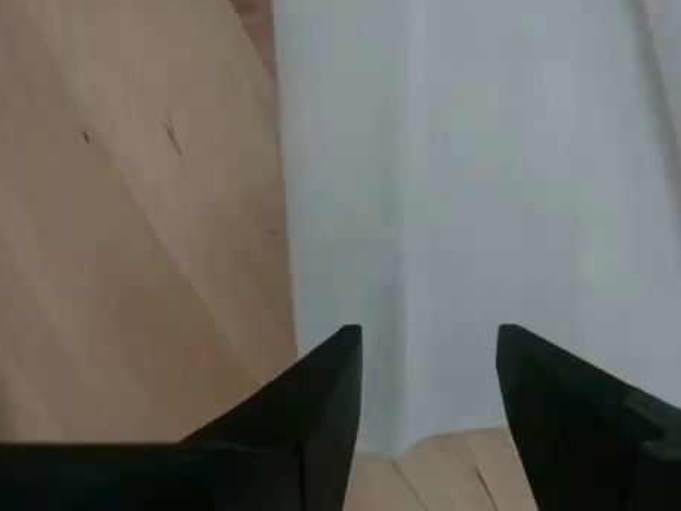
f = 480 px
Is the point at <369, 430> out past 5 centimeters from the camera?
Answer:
yes
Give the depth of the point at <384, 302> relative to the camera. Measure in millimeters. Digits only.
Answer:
131
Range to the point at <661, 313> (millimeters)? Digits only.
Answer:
140
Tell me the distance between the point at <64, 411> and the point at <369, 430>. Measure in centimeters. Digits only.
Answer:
7.8
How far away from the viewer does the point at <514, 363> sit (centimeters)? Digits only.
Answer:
9.1
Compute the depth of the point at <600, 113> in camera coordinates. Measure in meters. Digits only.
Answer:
0.135
